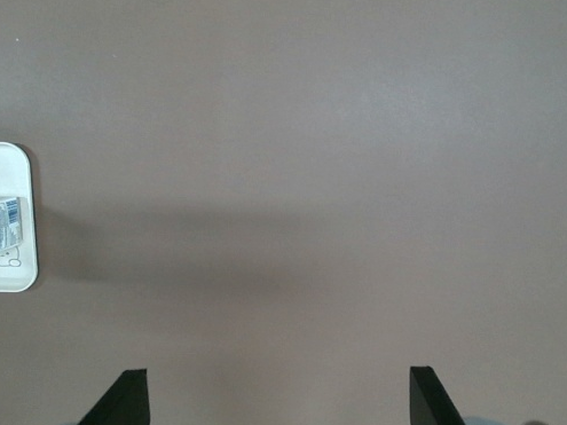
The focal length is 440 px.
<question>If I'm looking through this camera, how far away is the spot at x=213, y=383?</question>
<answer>682 millimeters</answer>
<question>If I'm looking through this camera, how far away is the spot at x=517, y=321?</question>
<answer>622 millimeters</answer>
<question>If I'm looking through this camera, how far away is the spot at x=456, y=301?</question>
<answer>627 millimeters</answer>
